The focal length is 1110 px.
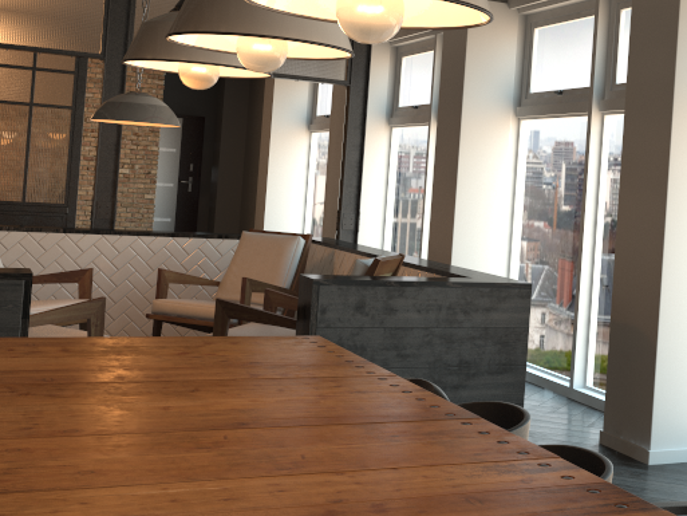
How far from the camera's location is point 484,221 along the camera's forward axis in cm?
807

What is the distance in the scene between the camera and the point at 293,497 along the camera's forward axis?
1885mm

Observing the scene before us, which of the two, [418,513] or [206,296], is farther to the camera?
[206,296]

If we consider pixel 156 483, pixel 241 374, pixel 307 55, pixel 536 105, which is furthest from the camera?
pixel 536 105

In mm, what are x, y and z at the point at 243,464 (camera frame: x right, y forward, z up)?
(-164, 2092, -362)

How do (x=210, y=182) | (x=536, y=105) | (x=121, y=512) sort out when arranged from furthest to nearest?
(x=210, y=182), (x=536, y=105), (x=121, y=512)

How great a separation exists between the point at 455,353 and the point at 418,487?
377 centimetres

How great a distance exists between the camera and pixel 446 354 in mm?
5689

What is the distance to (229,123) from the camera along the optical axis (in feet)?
52.3

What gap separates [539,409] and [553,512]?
4.99m

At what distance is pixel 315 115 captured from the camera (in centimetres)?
1338

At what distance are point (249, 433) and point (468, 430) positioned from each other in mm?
448

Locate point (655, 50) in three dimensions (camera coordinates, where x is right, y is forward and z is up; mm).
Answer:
(1572, 5443, 1052)

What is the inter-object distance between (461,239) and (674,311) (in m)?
2.80

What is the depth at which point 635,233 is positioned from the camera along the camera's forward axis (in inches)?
220

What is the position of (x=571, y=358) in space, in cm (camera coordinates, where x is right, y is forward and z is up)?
(150, 729, -67)

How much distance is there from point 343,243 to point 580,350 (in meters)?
2.26

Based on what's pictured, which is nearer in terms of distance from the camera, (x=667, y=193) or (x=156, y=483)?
(x=156, y=483)

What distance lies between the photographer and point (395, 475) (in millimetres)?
2034

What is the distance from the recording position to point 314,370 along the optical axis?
122 inches

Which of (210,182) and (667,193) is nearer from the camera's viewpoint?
(667,193)

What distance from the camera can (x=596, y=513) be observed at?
1.81 meters

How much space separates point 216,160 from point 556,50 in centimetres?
906
